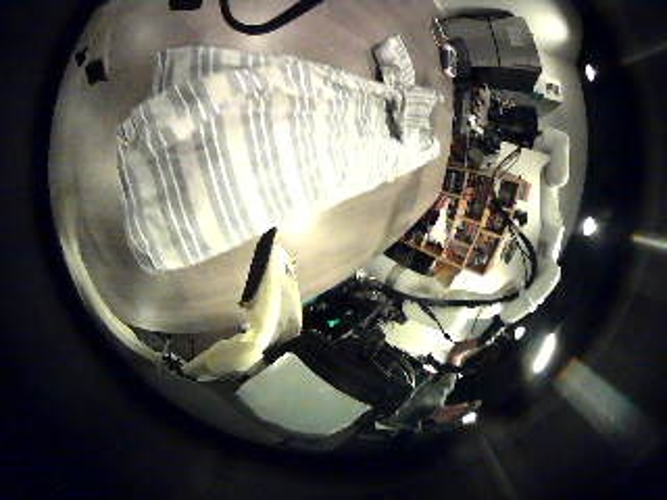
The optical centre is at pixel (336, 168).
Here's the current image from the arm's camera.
Q1. Please compute the straight-line distance between the spot at x=217, y=221 and the spot at x=326, y=251. Answer in a sentence.
A1. The real-world distance between the spot at x=217, y=221 and the spot at x=326, y=251 is approximately 8.8 in.

Q2. depth of the spot at x=313, y=48
Tell me briefly.
A2. The spot at x=313, y=48 is at a depth of 8.1 in.

Q3. How far is the spot at x=276, y=213 from me, looking through this camera? Tell me briefly.
A3. The depth of the spot at x=276, y=213 is 8.0 in.

Q4. What depth would a depth sensor at the camera report for the spot at x=240, y=59? Tell me briefly.
A4. The depth of the spot at x=240, y=59 is 5.4 in.

Q5. Does the spot at x=217, y=221 fall at a range of less than 4 in from the camera?
A5. No

Q6. What is the depth value of the spot at x=326, y=288? Answer in a sentence.
A6. Looking through the camera, the spot at x=326, y=288 is about 13.2 in away.

Q7. Work out how far the spot at x=374, y=171 is from the camera's viewpoint. Answer in a sentence.
A7. Measured from the camera, the spot at x=374, y=171 is 13.1 in away.

Q8. Is the spot at x=326, y=251 nearer than 9 in to the camera or not?
A8. No

